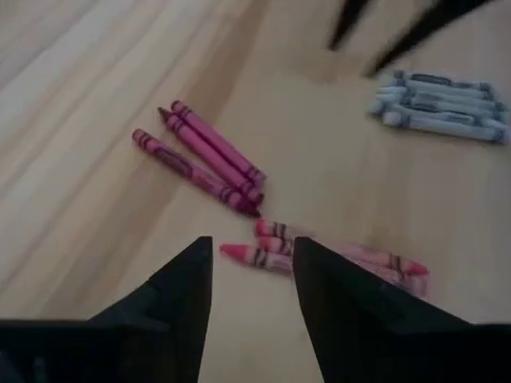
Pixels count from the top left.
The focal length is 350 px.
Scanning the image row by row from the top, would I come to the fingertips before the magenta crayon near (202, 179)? No.
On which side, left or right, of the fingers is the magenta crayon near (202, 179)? The magenta crayon near (202, 179)? left.
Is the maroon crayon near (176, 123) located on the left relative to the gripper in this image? Yes
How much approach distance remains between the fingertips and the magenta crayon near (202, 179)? 9 cm more.
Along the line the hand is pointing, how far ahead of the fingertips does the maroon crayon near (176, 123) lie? Approximately 12 cm.
